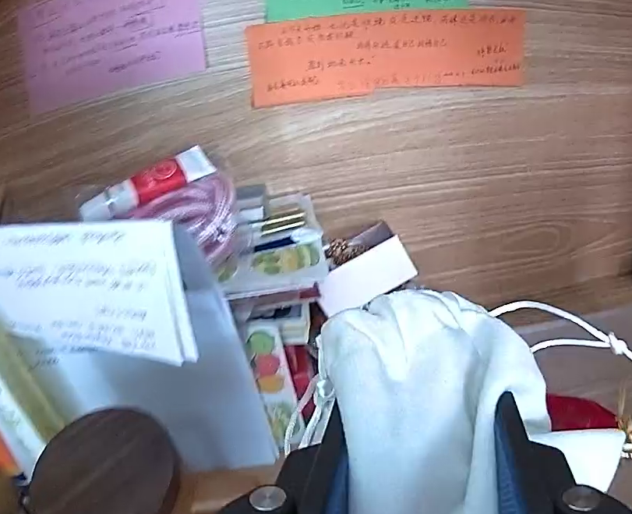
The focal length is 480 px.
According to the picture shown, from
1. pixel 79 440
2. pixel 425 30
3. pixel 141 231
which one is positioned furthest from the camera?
pixel 425 30

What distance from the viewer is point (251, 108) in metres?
0.339

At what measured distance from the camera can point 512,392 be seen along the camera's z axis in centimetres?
10.5

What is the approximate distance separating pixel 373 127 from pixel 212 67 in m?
0.130

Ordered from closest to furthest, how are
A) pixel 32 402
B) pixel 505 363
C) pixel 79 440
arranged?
pixel 505 363, pixel 79 440, pixel 32 402

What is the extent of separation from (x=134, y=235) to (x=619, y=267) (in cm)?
46.8

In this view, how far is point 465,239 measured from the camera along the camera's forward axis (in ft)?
1.333

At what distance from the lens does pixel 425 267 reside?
416 millimetres

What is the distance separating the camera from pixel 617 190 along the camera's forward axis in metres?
0.393

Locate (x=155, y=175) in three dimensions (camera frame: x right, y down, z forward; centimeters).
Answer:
(-10.5, -5.2, 29.3)

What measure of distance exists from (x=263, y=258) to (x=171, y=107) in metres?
0.137

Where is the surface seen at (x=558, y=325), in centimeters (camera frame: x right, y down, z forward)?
(16.4, 4.6, 29.4)

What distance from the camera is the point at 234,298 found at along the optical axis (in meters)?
0.280

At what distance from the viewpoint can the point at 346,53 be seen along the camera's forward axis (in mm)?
324

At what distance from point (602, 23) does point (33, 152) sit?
472 millimetres

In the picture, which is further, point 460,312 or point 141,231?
point 141,231

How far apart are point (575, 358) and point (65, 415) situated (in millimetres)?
378

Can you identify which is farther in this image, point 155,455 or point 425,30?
point 425,30

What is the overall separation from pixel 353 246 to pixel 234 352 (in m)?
0.122

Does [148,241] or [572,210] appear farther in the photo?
[572,210]

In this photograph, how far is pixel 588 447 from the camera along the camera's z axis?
0.101 meters

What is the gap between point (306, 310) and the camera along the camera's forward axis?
31.5 centimetres

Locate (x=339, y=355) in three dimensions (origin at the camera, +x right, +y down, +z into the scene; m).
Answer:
(0.006, 0.025, 0.121)
